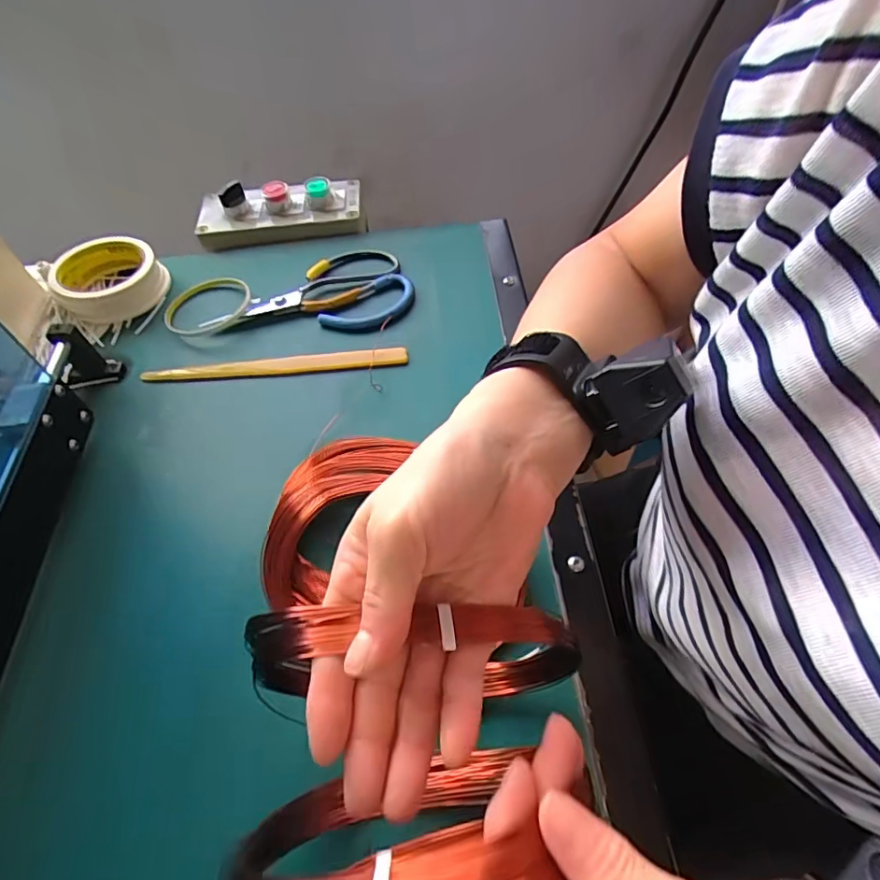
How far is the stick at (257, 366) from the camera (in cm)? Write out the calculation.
Opposite edges: (141, 378), (408, 355)
True span ≈ 23.0 cm
Apparent span = √((408 − 141)² + (378 − 355)²) = 268 px
Focal length ≈ 520 px
Depth = focal length × true span / apparent span = 520 × 23.0 / 268 = 44.6 cm
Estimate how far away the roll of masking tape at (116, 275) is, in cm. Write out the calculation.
Opposite edges: (47, 280), (171, 280)
True span ≈ 12.0 cm
Apparent span = 171 − 47 = 124 px
Depth = focal length × true span / apparent span = 520 × 12.0 / 124 = 50.3 cm
